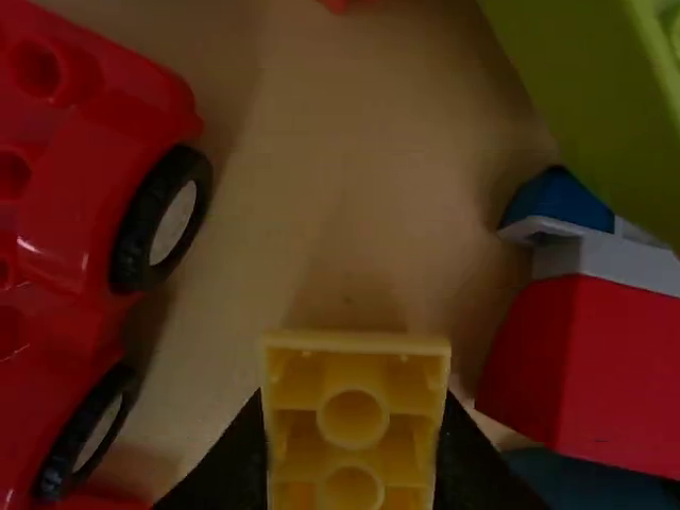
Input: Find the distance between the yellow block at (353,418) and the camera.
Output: Seen from the camera, the yellow block at (353,418) lies at a depth of 7.1 cm.
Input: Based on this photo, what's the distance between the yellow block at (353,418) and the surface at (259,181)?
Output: From the yellow block at (353,418) to the surface at (259,181) it is 5.0 cm.
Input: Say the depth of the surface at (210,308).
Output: The surface at (210,308) lies at roughly 9.4 cm from the camera.
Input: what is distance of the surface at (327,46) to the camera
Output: The surface at (327,46) sits 8.0 cm from the camera.
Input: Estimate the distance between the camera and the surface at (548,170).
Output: Seen from the camera, the surface at (548,170) lies at a depth of 7.8 cm.
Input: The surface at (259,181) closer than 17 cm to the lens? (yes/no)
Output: Yes.
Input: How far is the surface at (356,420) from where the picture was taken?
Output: Seen from the camera, the surface at (356,420) lies at a depth of 7.1 cm.
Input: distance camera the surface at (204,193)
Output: Seen from the camera, the surface at (204,193) lies at a depth of 8.2 cm.
